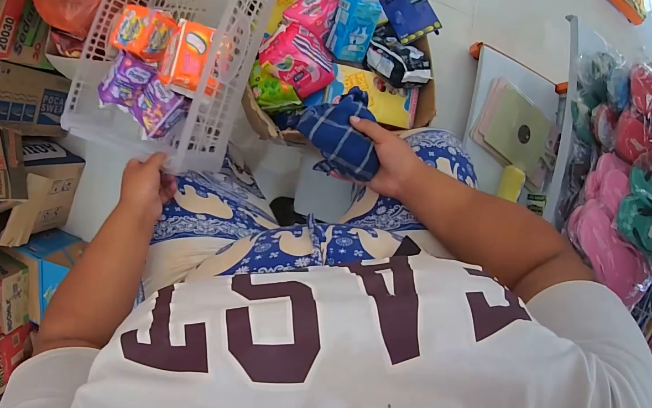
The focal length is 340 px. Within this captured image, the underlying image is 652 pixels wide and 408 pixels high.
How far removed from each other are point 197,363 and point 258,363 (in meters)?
0.03

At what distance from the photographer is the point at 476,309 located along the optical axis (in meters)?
0.18

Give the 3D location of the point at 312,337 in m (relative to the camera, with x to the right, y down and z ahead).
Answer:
(-0.006, 0.073, 0.177)

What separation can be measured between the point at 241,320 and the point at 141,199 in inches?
11.67

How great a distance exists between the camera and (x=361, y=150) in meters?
0.46

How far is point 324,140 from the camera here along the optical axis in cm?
45.8

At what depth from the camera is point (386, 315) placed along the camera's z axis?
19.0 centimetres

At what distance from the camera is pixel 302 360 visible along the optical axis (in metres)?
0.17

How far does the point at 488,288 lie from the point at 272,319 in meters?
0.14

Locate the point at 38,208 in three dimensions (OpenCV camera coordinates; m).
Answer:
(-0.855, 0.015, 0.753)

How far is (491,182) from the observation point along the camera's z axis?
3.133 ft

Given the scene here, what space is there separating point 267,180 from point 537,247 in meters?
0.83

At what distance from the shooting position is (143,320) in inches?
7.42

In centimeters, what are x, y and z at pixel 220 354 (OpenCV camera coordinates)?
(-5.4, 8.2, 16.5)

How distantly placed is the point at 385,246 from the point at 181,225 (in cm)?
29.5

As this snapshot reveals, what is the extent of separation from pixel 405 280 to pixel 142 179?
1.209 ft

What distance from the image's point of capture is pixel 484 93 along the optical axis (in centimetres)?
90.3

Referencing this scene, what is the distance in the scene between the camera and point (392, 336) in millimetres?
176
